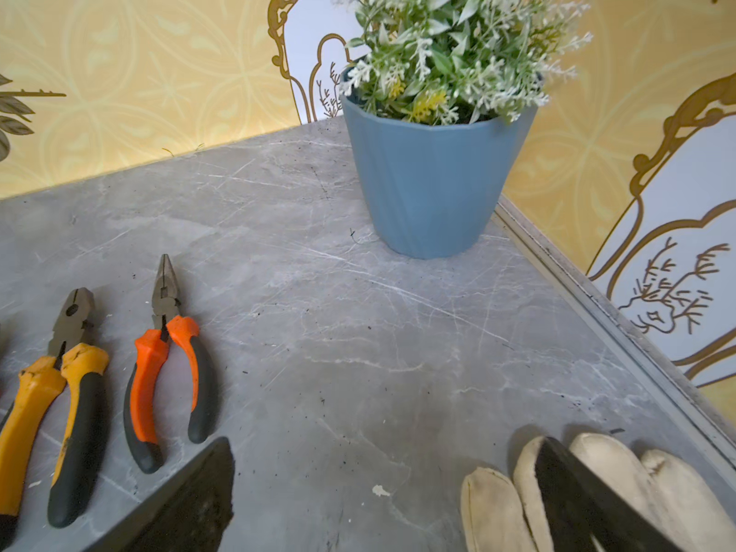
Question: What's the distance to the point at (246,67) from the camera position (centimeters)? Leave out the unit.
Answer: 39.9

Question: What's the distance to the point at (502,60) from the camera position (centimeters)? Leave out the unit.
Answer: 17.1

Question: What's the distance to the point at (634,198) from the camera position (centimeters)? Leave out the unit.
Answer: 25.7

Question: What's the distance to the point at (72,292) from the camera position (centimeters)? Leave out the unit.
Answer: 26.2

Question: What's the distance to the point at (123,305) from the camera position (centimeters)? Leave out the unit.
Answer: 27.2

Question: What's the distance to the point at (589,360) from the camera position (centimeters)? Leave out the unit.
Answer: 21.9

